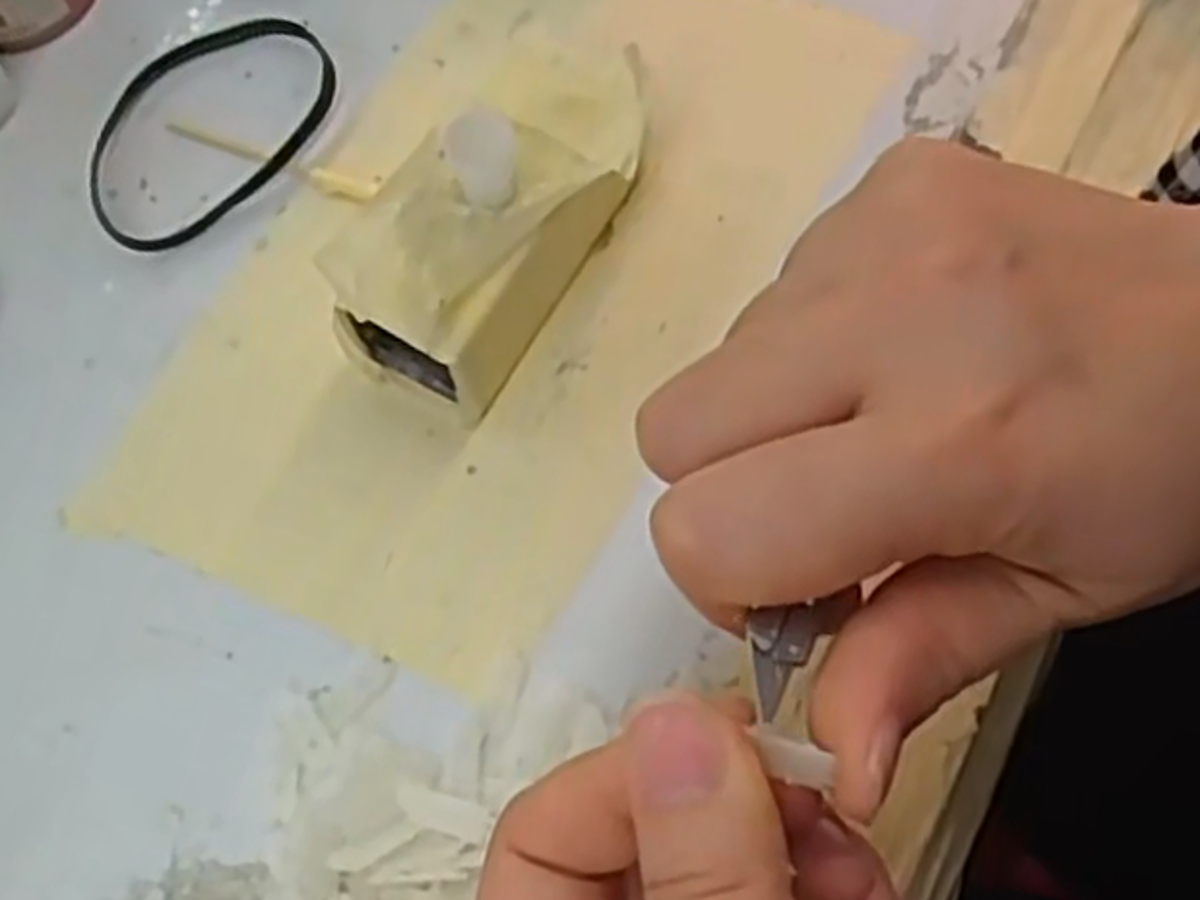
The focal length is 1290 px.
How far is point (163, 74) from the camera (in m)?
0.314
